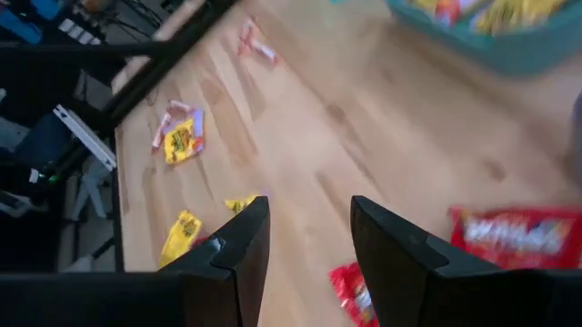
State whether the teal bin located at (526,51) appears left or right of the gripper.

right

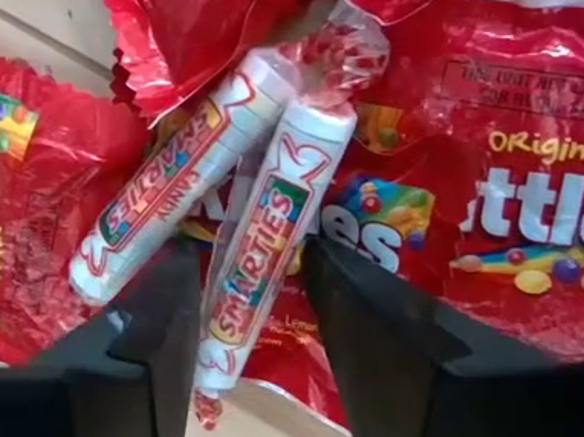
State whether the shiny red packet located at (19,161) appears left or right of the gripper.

left

